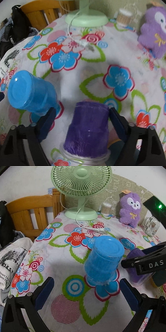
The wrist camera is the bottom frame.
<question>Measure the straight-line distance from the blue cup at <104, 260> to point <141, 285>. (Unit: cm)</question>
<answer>about 15.2 cm</answer>
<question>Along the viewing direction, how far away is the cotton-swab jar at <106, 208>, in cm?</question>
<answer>about 40.0 cm</answer>
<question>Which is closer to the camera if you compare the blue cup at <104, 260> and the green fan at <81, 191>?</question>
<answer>the blue cup</answer>
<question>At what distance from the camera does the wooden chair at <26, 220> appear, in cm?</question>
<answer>about 50.8 cm</answer>
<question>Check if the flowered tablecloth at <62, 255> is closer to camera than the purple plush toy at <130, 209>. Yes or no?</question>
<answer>yes</answer>
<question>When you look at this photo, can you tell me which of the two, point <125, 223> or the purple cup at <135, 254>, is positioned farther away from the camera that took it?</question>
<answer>point <125, 223></answer>
